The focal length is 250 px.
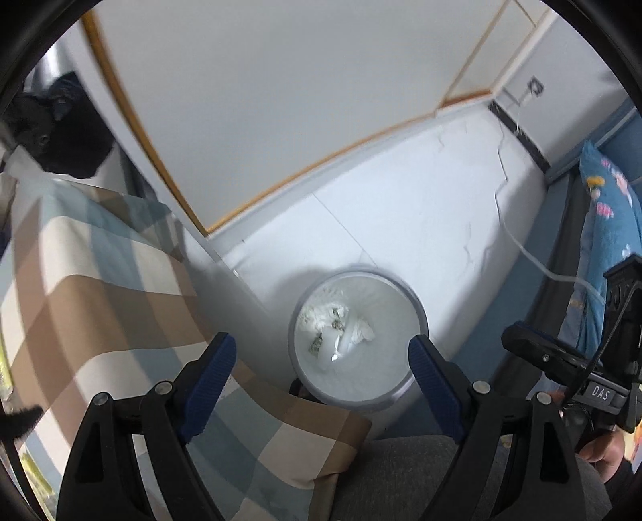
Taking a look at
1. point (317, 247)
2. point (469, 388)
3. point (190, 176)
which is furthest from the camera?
point (317, 247)

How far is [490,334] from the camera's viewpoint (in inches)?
19.27

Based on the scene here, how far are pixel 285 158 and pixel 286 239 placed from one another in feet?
0.720

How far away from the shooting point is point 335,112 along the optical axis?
375mm

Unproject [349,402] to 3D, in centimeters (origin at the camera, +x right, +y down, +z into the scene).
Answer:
(4.0, 17.8, 30.5)

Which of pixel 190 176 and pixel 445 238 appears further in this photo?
pixel 445 238

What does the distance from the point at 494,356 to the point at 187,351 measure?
548 millimetres

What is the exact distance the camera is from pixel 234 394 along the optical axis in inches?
8.91

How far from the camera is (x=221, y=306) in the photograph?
20.98 inches

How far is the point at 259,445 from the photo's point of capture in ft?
0.620

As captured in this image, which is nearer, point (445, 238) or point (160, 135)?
point (160, 135)

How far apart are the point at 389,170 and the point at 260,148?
1.567ft

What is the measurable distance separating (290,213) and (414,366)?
1.830 ft

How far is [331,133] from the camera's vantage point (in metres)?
0.435

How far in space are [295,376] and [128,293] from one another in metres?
0.421

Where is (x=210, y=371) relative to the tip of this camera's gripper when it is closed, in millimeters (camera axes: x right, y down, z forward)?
(-42, 3, -47)

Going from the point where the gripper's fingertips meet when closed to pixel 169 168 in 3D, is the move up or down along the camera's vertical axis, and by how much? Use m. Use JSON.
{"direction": "up", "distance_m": 0.166}

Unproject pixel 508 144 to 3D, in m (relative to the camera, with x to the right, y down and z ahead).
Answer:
(1.006, -0.690, 0.889)

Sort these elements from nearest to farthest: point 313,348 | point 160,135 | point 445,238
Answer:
point 160,135
point 313,348
point 445,238

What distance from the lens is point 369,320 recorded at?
1.809 ft

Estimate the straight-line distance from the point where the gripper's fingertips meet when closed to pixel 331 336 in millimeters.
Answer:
408

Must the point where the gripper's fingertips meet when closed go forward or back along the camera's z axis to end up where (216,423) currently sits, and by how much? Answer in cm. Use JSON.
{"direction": "forward", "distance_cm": 4.1}

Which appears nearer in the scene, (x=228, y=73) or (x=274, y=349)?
(x=228, y=73)

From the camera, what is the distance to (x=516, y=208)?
2.478ft

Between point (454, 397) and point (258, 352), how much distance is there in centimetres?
50.6

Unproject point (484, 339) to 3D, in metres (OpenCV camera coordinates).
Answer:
(0.404, 0.163, 0.493)

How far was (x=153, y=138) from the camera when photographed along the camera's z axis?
19.1cm
